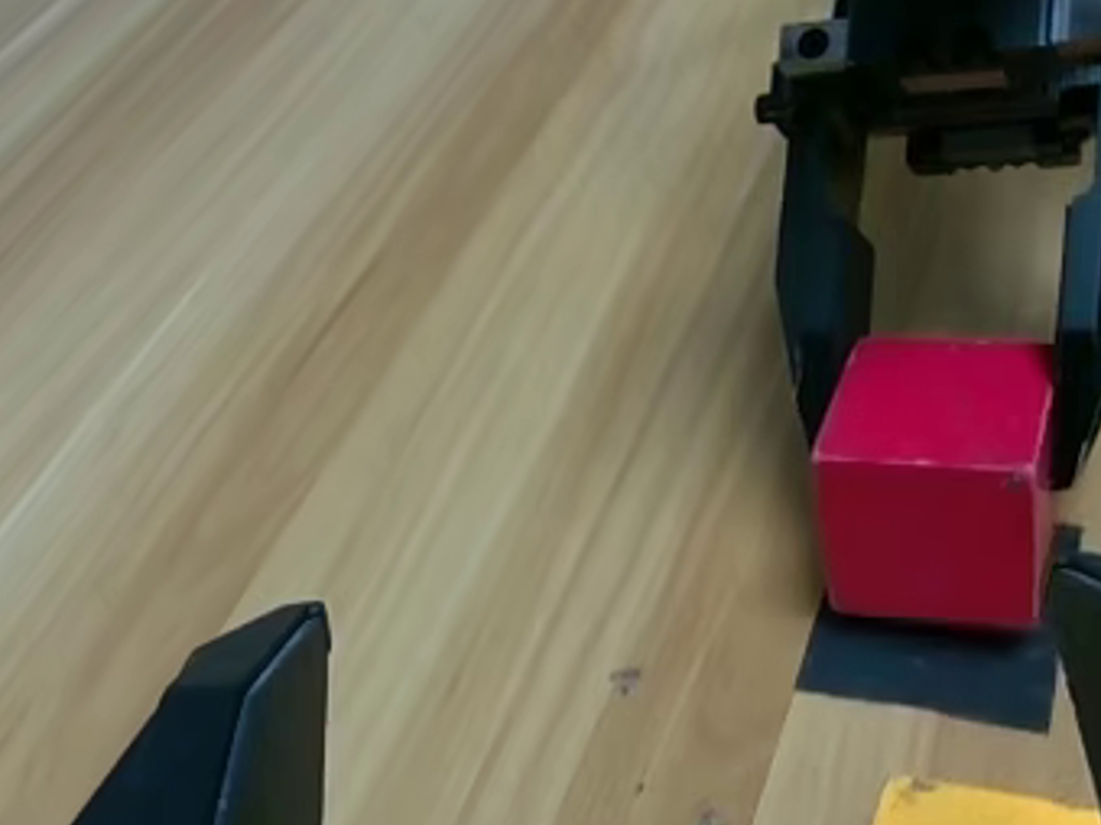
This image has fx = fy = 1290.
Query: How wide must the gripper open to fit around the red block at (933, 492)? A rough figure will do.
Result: 4 centimetres
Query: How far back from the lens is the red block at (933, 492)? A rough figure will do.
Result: 23 centimetres
